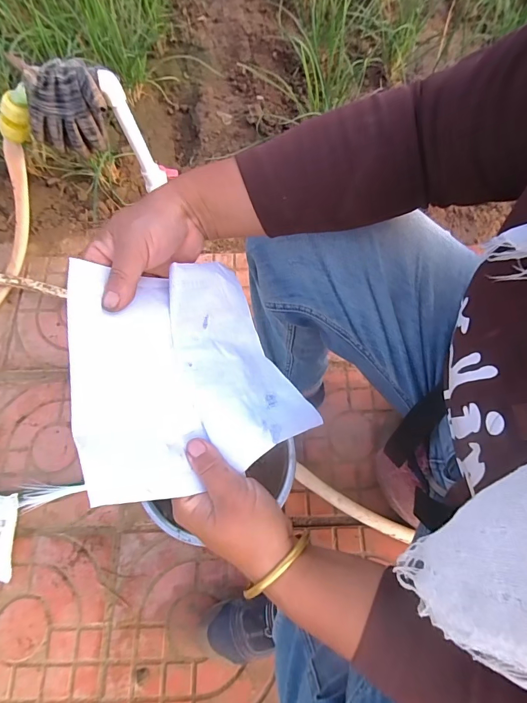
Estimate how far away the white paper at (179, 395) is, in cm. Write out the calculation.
Edges: (70, 418), (321, 418)
Physical size ≈ 21.0 cm
Apparent size = 321 - 70 = 251 px
Focal length ≈ 380 px
Distance from the camera = focal length × physical size / apparent size = 380 × 21.0 / 251 = 31.8 cm
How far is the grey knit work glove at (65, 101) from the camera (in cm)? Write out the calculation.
Edges: (65, 59), (65, 152)
Physical size ≈ 15.0 cm
Apparent size = 152 - 59 = 93 px
Distance from the camera = focal length × physical size / apparent size = 380 × 15.0 / 93 = 61.3 cm
